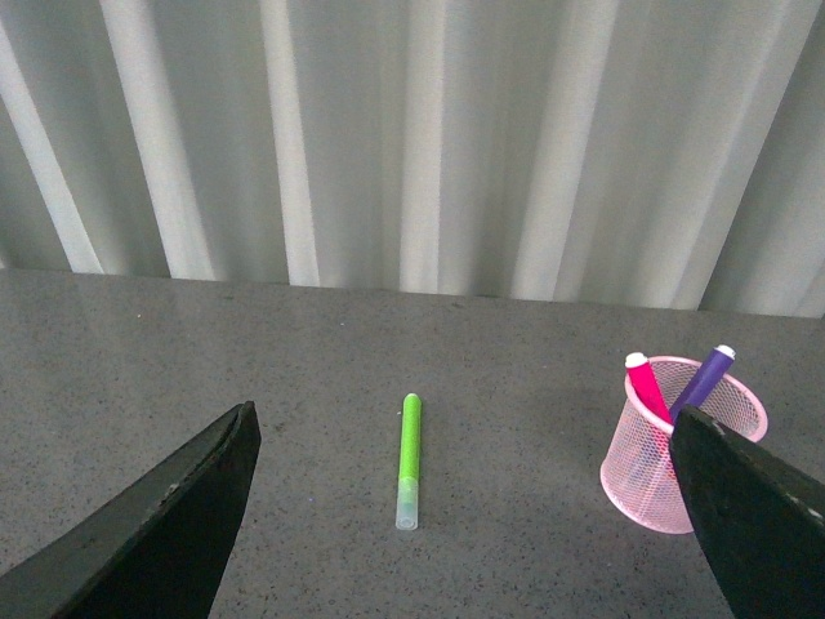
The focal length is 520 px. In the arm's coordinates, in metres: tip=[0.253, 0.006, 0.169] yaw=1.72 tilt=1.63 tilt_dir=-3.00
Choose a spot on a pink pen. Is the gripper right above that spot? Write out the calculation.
Pink pen: pixel (637, 364)
Spot straight below the gripper: below the picture
Error right in the picture ≈ 0.161 m
Error up in the picture ≈ 0.235 m
Picture right, in the arm's axes = (cos(yaw), sin(yaw)) = (cos(1.72), sin(1.72)) = (-0.149, 0.989)
Picture up, in the arm's axes = (-sin(yaw), cos(yaw)) = (-0.989, -0.149)
Move = error right × picture right + error up × picture up = 0.161 × (-0.149, 0.989) + 0.235 × (-0.989, -0.149) = (-0.256, 0.124) m
New position = tip + move = (0.253, 0.006) + (-0.256, 0.124) = (-0.003, 0.130) m
Length of the move = √((-0.256)² + 0.124²) = 0.284 m
Lined up (within 0.02 m)? 0.284 ≥ 0.02, so no
